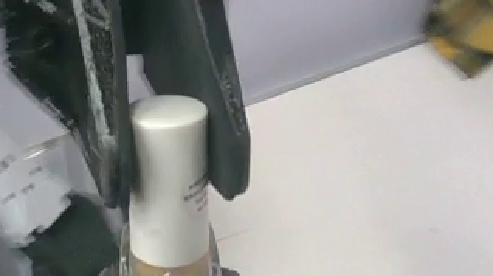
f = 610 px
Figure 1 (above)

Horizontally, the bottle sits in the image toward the left.
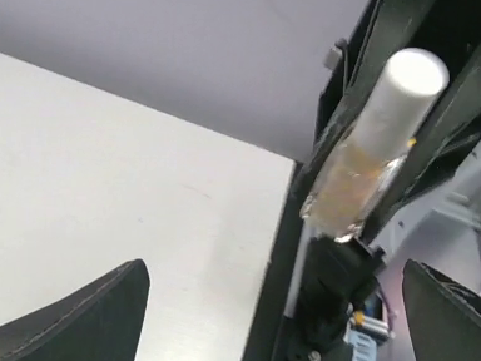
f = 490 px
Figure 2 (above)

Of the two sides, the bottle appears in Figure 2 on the right.
